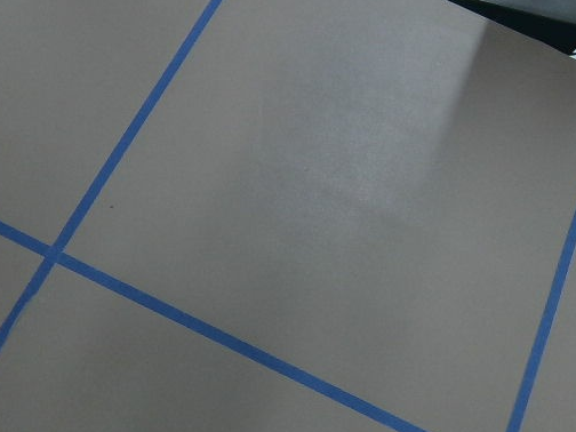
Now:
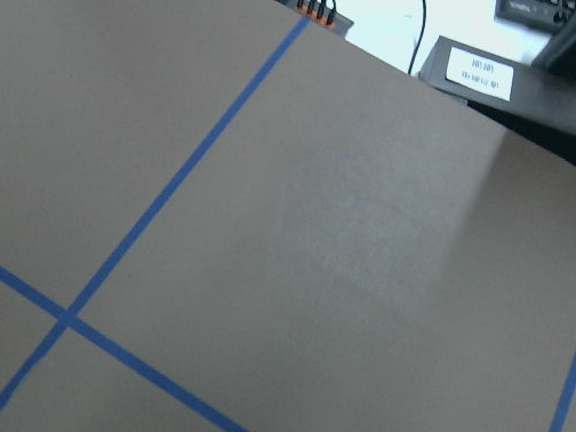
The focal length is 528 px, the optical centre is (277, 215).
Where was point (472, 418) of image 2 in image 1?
[467, 311]
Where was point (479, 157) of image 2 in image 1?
[460, 51]
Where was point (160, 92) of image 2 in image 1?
[120, 14]
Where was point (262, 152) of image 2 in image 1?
[234, 68]
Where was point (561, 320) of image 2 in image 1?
[552, 208]
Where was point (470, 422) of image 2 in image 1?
[465, 315]
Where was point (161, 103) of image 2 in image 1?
[123, 26]
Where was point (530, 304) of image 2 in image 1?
[520, 195]
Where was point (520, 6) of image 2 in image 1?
out of view
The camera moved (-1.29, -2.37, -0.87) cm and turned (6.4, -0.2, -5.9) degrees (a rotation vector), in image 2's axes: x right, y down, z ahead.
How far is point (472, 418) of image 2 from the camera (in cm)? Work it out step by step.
Match in image 1: (467, 311)
Lens distortion: small
With the camera's turn undone = (467, 311) rotated by (-6.4, 0.2, 5.9) degrees = (460, 394)
Parallax in y = 394 - 418 = -24 px
Pixels from centre = 394 - 215 = 179 px
Depth = (focal length * move down - pixels from centre * move ahead) / parallax = (528 * (-2.37) - 179 * (-0.87)) / (-24) = (-1251.36 - (-155.73)) / (-24) = -1095.63 / (-24) = 45.7 cm
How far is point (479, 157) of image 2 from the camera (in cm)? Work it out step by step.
Match in image 1: (460, 51)
Lens distortion: small
With the camera's turn undone = (460, 51) rotated by (-6.4, 0.2, 5.9) degrees = (470, 133)
Parallax in y = 133 - 157 = -24 px
Pixels from centre = 133 - 215 = -82 px
Depth = (focal length * move down - pixels from centre * move ahead) / parallax = (528 * (-2.37) - (-82) * (-0.87)) / (-24) = (-1251.36 - 71.34) / (-24) = -1322.7 / (-24) = 55.1 cm
